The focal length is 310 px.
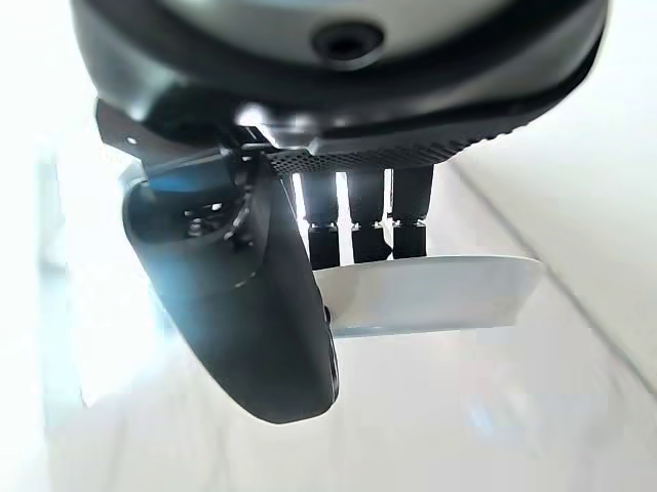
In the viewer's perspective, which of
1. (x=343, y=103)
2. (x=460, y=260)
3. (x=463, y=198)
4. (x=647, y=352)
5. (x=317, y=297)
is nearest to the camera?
(x=343, y=103)

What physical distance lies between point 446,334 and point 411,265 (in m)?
0.560

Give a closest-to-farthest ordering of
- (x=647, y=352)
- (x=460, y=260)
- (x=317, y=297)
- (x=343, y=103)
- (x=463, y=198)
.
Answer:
(x=343, y=103) < (x=317, y=297) < (x=460, y=260) < (x=647, y=352) < (x=463, y=198)

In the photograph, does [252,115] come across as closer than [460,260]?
Yes

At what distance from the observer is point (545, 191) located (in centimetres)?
47.7

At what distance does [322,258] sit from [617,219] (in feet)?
1.433

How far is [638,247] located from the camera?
1.222ft

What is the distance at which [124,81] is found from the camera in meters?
0.044

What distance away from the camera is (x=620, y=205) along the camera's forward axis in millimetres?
373

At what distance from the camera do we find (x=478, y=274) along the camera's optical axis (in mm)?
129

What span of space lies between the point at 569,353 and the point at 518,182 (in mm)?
302

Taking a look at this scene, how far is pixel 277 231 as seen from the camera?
61mm

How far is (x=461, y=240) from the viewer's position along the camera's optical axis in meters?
0.651

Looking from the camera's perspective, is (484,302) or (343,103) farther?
(484,302)

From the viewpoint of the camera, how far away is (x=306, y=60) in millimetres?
43

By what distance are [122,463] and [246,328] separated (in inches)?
30.11

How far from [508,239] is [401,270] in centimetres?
59.6

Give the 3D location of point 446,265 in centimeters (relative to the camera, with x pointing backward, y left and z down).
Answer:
(-12.1, -4.7, 0.4)

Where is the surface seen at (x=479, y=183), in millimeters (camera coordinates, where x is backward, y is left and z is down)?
(-638, -317, -147)

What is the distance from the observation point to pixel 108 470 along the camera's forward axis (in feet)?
1.964

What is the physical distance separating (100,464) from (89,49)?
83.0 cm

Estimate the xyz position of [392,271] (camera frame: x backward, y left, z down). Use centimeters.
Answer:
(-11.6, -2.5, 0.6)
